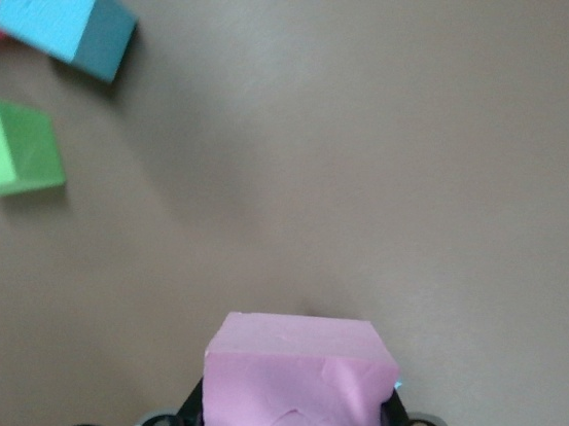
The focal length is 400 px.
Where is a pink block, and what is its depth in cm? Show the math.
Position in the image: (295, 385)
Opposite edges: (204, 402), (379, 412)
Size in the image = √((379 - 204)² + (412 - 402)²) = 175 px
Physical size ≈ 5.5 cm
Depth = focal length · physical size / size in the image = 400 · 5.5 / 175 = 12.6 cm
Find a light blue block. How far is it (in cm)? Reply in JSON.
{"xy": [85, 33], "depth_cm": 28.8}
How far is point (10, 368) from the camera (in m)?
0.38
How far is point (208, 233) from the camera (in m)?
0.37
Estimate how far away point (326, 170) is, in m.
0.37
